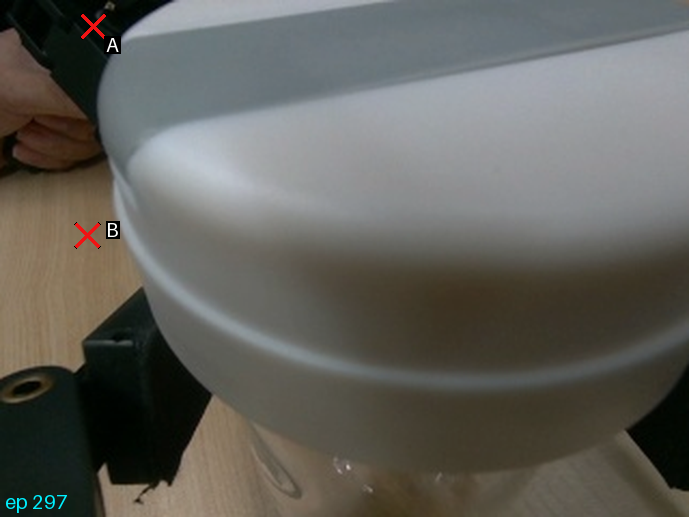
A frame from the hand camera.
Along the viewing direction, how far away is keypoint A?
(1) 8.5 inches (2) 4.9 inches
1
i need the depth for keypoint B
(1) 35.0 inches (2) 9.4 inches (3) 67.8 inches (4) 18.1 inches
2
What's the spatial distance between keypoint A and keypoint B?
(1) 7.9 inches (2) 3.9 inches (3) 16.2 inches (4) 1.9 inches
2
